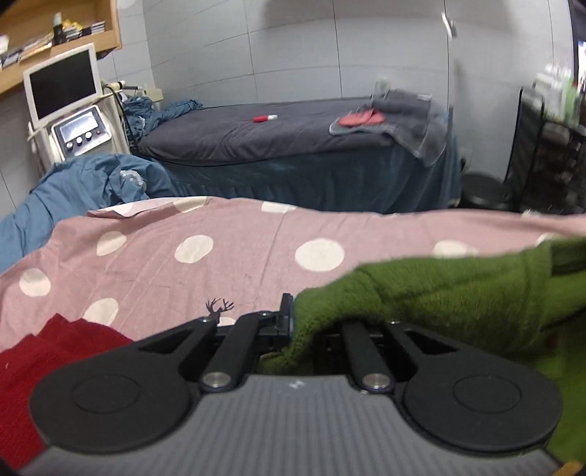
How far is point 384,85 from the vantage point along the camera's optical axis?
1.186 meters

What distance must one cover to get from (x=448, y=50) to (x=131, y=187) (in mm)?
1421

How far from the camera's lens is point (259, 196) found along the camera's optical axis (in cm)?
102.3

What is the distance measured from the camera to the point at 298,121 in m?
0.952

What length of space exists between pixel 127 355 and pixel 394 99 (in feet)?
3.286

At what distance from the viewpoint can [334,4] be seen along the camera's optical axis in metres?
1.024

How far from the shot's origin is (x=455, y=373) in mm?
56

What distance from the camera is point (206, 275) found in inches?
14.35

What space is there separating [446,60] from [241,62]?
1237 millimetres

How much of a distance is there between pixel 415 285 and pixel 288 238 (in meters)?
0.317

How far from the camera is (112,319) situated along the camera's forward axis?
0.301 m

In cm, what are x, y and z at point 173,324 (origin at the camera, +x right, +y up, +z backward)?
(-14.9, -10.7, -29.5)

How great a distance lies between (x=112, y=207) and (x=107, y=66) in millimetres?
1980

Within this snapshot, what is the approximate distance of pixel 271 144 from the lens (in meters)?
0.903

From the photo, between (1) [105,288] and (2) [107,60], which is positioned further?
(2) [107,60]

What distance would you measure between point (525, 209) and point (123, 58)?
110.76 inches

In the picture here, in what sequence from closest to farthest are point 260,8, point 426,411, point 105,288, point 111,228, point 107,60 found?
point 426,411, point 105,288, point 111,228, point 260,8, point 107,60

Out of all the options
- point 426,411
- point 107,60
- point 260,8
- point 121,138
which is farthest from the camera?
point 107,60

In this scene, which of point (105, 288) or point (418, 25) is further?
point (418, 25)

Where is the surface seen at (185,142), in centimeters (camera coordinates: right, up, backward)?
(-49.2, 41.9, -109.6)

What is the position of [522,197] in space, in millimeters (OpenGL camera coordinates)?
(886, 155, -782)

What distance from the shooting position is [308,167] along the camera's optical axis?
0.868m

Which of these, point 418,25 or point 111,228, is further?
point 418,25
